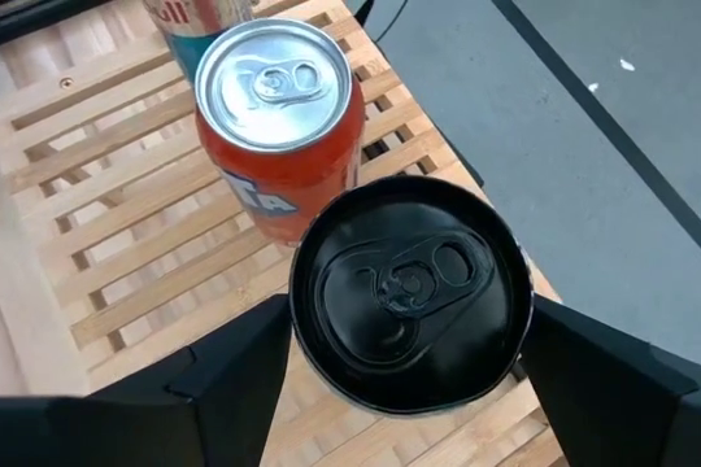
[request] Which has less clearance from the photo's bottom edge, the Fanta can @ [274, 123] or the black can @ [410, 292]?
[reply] The black can
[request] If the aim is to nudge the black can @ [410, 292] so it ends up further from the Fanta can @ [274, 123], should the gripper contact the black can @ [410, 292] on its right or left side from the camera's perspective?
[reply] Left
